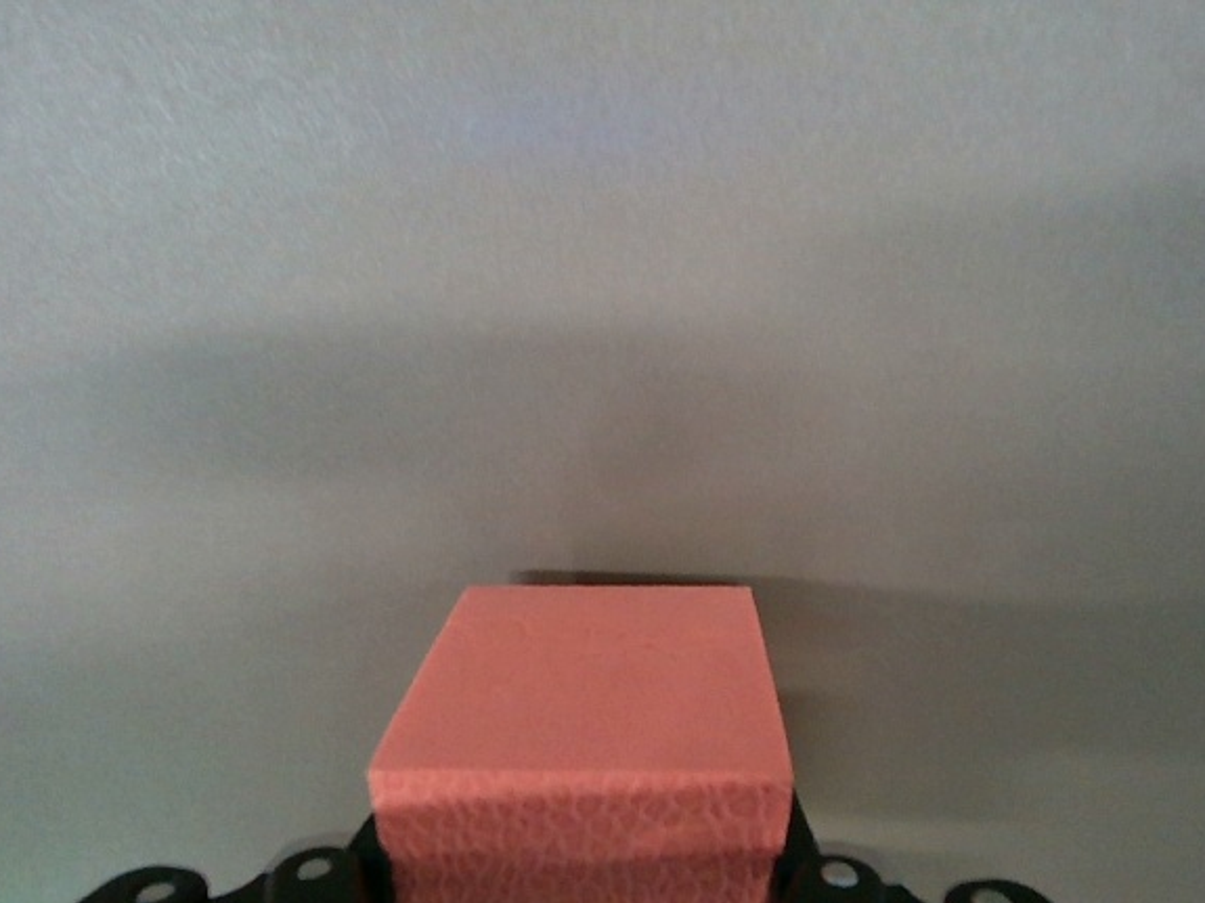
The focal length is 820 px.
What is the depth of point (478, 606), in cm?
15.2
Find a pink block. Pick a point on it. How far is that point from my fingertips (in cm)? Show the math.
Where the fingertips would meet: pixel (599, 818), depth ≈ 16.4 cm
Pink block: pixel (581, 774), depth ≈ 10.9 cm
Forward = object depth − fingertip depth = 10.9 − 16.4 = -5.5 cm
Right of the fingertips ≈ 0.1 cm
Down from the fingertips ≈ -2.7 cm
Straight-line distance = √(forward² + right² + down²) = √((-5.5)² + 0.1² + (-2.7)²) = 6.1 cm
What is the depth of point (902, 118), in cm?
13.6
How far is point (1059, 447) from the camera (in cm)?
15.6
